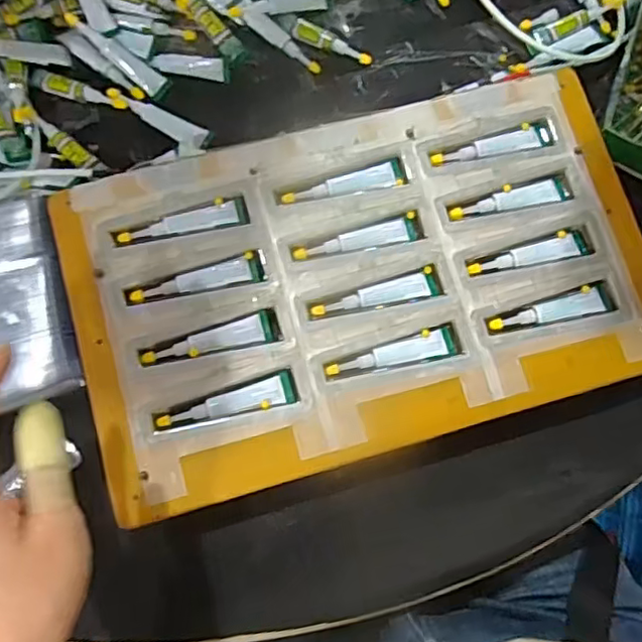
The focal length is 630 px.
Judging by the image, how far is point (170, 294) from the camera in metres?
0.42

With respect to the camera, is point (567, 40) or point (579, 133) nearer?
point (579, 133)

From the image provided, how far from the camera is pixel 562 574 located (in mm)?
465

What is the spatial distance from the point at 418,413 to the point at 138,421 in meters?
0.18

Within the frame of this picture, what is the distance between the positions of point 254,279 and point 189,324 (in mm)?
51

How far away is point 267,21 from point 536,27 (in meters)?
0.21

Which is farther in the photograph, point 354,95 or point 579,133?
point 354,95

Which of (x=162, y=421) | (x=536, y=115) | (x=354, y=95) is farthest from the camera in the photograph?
(x=354, y=95)

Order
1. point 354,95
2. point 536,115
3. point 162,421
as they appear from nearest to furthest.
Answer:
point 162,421 < point 536,115 < point 354,95

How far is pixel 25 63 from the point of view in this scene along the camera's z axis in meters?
0.47

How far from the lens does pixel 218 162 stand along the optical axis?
435 mm

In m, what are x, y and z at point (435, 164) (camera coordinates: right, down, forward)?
(0.081, -0.110, 0.438)

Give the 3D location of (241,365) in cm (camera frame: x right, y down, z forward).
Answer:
(-5.1, 2.9, 40.5)

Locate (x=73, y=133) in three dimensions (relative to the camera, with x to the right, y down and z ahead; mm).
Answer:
(-181, -138, 473)

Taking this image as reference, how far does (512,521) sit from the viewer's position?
44.2cm

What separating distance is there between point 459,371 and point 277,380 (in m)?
0.12

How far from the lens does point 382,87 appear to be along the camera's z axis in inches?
19.19

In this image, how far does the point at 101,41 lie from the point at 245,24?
106mm

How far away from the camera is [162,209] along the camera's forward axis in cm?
43.0

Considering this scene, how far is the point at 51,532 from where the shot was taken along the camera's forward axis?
0.920ft

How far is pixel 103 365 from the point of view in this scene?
0.40 meters

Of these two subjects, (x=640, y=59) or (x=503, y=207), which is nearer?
(x=503, y=207)

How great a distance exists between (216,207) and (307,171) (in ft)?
0.22
